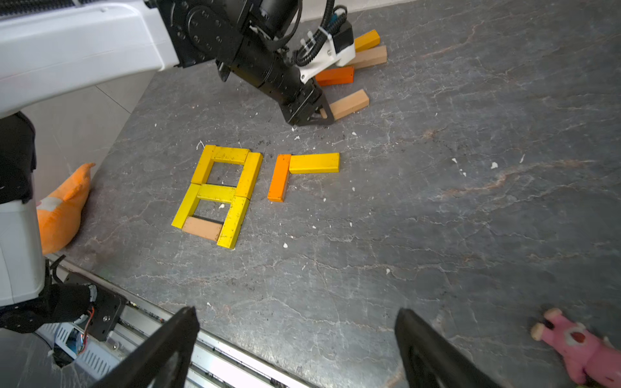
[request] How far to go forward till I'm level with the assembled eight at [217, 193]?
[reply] 32.1 centimetres
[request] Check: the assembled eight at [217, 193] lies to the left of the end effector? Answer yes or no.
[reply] Yes
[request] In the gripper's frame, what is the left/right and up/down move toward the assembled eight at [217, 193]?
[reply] Left 16.4 centimetres / down 10.2 centimetres
